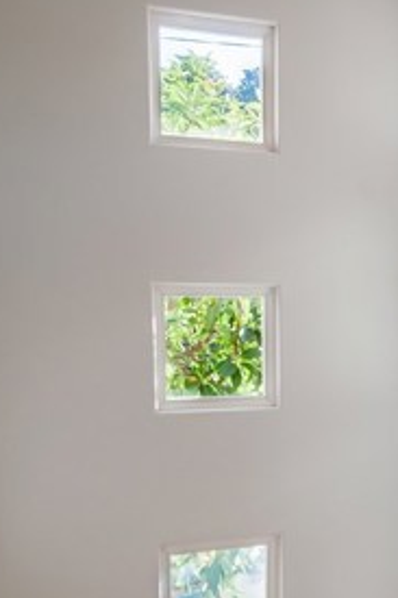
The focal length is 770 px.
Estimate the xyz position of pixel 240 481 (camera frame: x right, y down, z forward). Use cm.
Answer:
(20, 89, 366)

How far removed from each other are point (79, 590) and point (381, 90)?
9.30 ft

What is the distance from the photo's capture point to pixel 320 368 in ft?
12.4

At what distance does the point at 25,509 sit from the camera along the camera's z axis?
3.41 metres

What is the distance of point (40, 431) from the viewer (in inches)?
135

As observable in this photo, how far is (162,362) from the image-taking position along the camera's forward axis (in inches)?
143

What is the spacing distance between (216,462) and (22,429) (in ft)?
2.96

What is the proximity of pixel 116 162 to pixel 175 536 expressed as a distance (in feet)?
5.71

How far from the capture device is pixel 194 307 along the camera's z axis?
12.2ft

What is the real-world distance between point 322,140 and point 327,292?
0.74m

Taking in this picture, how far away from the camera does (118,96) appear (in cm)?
359

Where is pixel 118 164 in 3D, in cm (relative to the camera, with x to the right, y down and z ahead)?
(-35, -58, 358)

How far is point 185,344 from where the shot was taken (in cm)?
370

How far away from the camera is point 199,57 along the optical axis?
378 cm

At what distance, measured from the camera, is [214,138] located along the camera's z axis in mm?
3761

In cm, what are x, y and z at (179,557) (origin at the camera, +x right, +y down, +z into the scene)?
(-10, 127, 366)

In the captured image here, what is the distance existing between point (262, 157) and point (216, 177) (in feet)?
0.81

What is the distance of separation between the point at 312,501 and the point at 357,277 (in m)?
1.16
